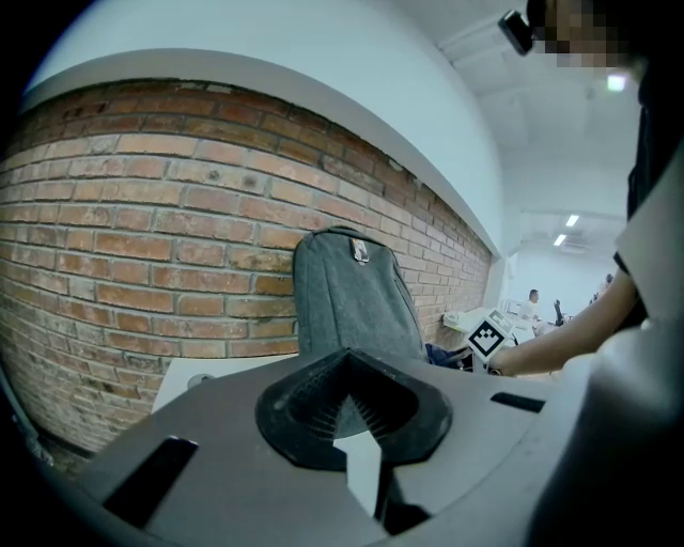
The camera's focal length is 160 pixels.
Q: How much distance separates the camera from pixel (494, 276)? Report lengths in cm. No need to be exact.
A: Its depth is about 163 cm.
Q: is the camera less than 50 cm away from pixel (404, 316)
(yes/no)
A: Yes
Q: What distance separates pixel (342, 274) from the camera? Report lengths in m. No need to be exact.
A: I'd say 0.33 m.
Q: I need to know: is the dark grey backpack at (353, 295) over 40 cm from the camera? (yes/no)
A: No
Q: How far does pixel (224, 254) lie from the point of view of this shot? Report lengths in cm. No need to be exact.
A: Roughly 31 cm.
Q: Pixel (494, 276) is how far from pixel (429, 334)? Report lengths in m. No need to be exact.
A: About 1.62 m, straight-line.
